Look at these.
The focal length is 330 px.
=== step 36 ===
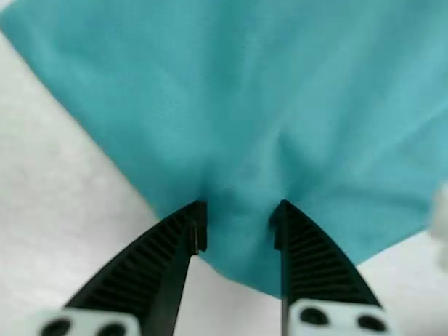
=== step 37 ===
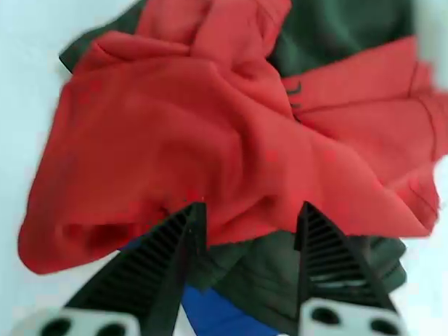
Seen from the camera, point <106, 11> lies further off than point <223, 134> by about 0.114 m.
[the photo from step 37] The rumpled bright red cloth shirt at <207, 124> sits 0.160 m from the camera.
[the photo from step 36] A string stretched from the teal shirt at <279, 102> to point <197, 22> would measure 0.044 m.
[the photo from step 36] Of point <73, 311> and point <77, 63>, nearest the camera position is point <73, 311>.
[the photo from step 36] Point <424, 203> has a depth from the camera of 0.145 m.
